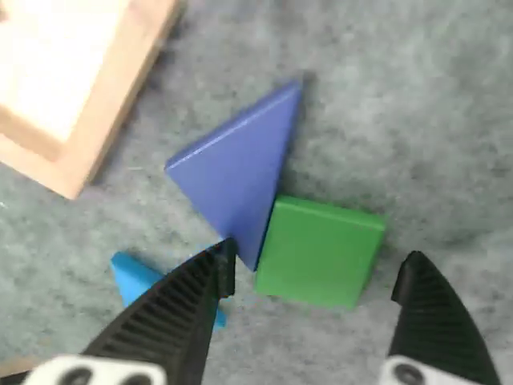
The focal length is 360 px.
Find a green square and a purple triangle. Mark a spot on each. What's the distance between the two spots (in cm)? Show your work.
Green square: pixel (321, 251), depth ~ 11.1 cm
Purple triangle: pixel (236, 172), depth ~ 10.3 cm
Offset across the image ~ 3.5 cm
Depth offset = 11.1 - 10.3 = 0.8 cm
Distance = sqrt(offset across the image**2 + depth offset**2) = sqrt(3.5**2 + 0.8**2) = 3.6 cm
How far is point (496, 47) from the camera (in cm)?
9.1
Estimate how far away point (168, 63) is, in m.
0.098
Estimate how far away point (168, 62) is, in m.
0.098
